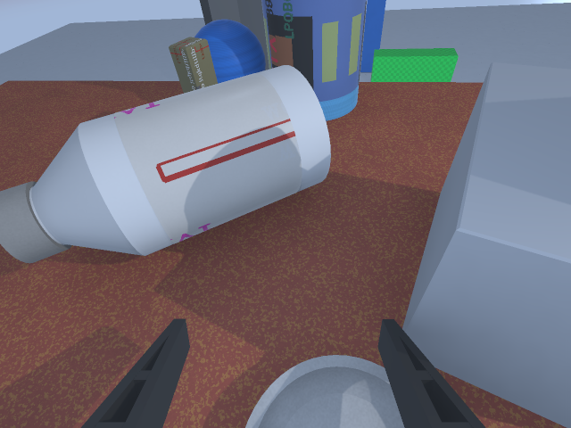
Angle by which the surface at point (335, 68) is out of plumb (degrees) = 0 degrees
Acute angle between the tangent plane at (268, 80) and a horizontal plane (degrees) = 8 degrees
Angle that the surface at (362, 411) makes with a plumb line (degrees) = 90 degrees
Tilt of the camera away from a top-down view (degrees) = 44 degrees
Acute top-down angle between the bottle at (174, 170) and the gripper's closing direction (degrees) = 28 degrees
